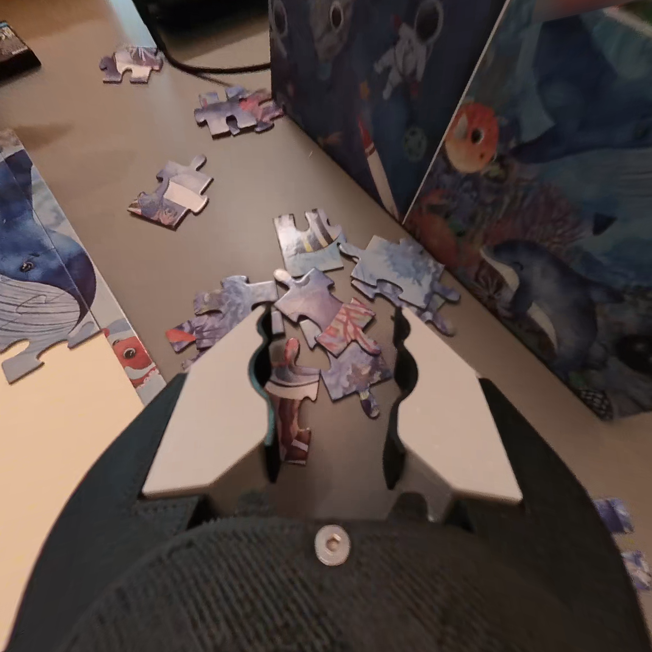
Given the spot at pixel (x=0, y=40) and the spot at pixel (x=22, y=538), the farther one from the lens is the spot at pixel (x=0, y=40).
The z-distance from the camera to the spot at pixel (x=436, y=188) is 16.3 centimeters.
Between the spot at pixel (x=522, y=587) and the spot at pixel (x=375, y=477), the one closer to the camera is the spot at pixel (x=522, y=587).
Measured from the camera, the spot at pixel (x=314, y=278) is 17.9 centimeters away.
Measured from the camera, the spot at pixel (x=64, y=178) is 21.1 centimeters away.
